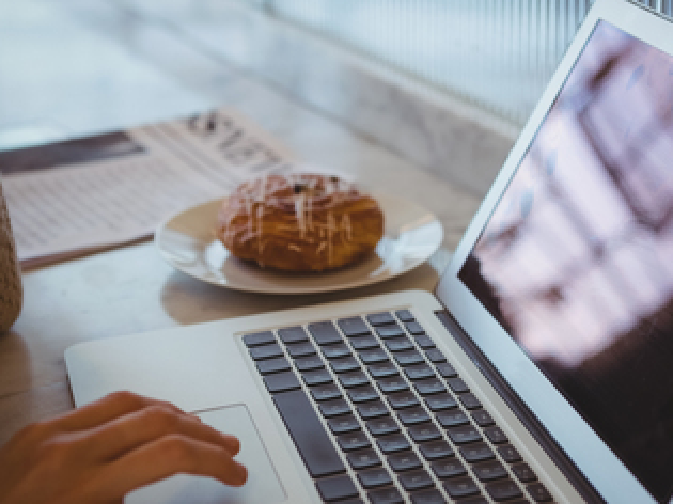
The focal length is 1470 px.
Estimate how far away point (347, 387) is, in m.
0.830
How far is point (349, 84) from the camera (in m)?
1.365
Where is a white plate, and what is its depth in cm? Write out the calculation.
Location: (246, 276)
Edges: (163, 257), (439, 246)
Span in the image = √((439 - 163)² + (257 - 246)²) = 276 px
Real span ≈ 18.9 cm
Distance = focal length · real span / span in the image = 1470 · 18.9 / 276 = 100.7 cm
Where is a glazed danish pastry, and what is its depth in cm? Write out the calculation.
Location: (300, 223)
Edges: (216, 223), (383, 223)
Span in the image = 383 - 216 = 167 px
Real span ≈ 11.1 cm
Distance = focal length · real span / span in the image = 1470 · 11.1 / 167 = 97.7 cm
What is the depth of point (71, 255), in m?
1.035
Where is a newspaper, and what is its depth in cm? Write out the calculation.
Location: (127, 180)
Edges: (9, 214), (278, 142)
Span in the image = √((278 - 9)² + (214 - 142)²) = 278 px
Real span ≈ 22.4 cm
Distance = focal length · real span / span in the image = 1470 · 22.4 / 278 = 118.4 cm
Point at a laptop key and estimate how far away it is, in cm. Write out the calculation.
Location: (308, 434)
Edges: (285, 391), (330, 475)
Span in the image = √((330 - 285)² + (475 - 391)²) = 95 px
Real span ≈ 5.1 cm
Distance = focal length · real span / span in the image = 1470 · 5.1 / 95 = 78.9 cm
